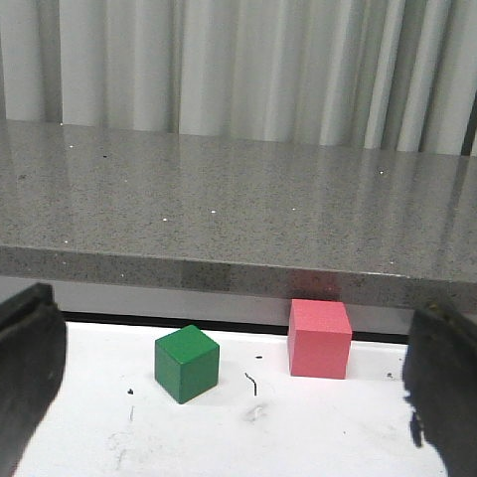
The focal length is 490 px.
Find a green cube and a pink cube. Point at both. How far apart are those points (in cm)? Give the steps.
Green cube: at (185, 355), depth ~ 47.3 cm
Pink cube: at (320, 332), depth ~ 50.6 cm
Gap across the image ~ 13.7 cm
Depth gap = 50.6 - 47.3 = 3.3 cm
Total distance = sqrt(gap across the image**2 + depth gap**2) = sqrt(13.7**2 + 3.3**2) = 14.1 cm
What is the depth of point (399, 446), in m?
0.452
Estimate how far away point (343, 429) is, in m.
0.466
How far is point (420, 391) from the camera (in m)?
0.095
